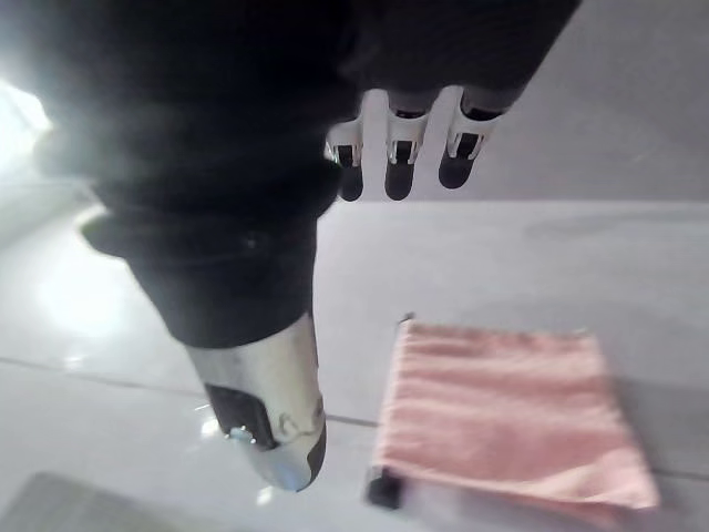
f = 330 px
Depth estimate for point [444, 18], please. Give it in centimetres.
Approx. 4.2 cm
Is the gap between the camera and point [311, 360] smaller than 20 cm? (yes/no)
Yes
What's farther from the viewpoint: point [280, 388] or point [411, 150]?
Point [411, 150]
Find how much deeper point [478, 146] is than point [213, 196] in this image. Give it in centimetres.
Approx. 9.9 cm
I want to know how far point [239, 440] is from the camera. Give it in centimetres.
Approx. 7.1 cm
